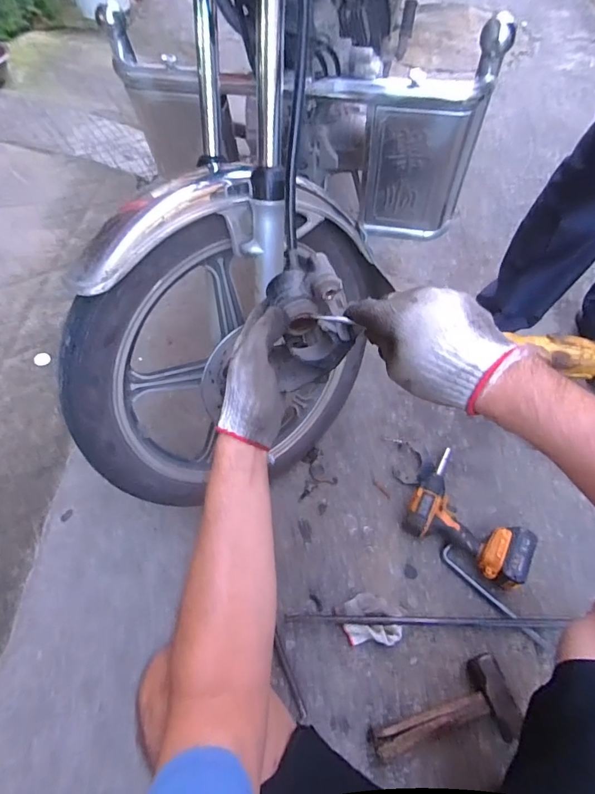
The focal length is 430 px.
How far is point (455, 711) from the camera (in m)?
0.73
